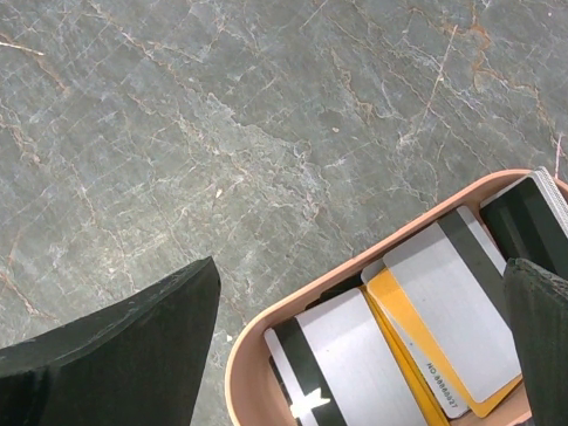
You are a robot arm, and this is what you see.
Query: Using depth, how far is the point at 191,55 from the point at 41,96 in centimeters?
Result: 9.1
Query: Distance, the point at 466,403 to the point at 197,1 in centimeters?
Result: 27.6
Query: How far away from the viewer does the point at 41,96 sit in centimeters?
Result: 32.3
Query: Estimate depth: the point at 61,410. (in centimeters)
Result: 7.9
Query: Quick one: depth of the point at 518,125 in centimeters?
Result: 27.3
Query: The point at 191,55 is how far from the camera in centimeters?
Result: 31.4
